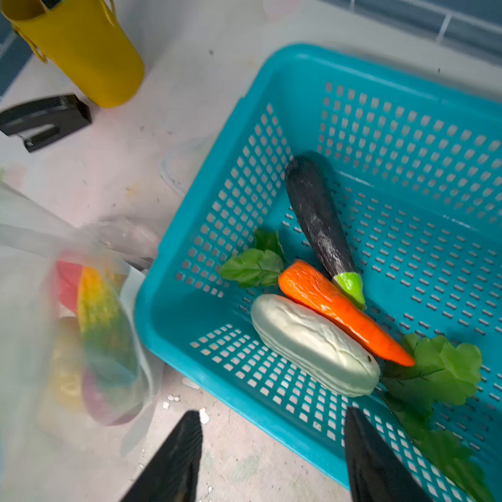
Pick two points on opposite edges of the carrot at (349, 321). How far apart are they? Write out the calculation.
Actual span ≈ 13.7 cm
Edges: (285, 270), (405, 365)
Apparent span = √((405 − 285)² + (365 − 270)²) = 153 px
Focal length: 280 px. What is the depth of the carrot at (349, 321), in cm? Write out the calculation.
Distance = focal length × actual span ÷ apparent span = 280 × 13.7 ÷ 153 = 25.1 cm
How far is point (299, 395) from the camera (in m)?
0.227
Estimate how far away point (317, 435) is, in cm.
18.8
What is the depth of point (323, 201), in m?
0.281
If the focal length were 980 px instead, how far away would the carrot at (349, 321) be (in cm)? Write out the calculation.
Distance = focal length × actual span ÷ apparent span = 980 × 13.7 ÷ 153 = 87.8 cm
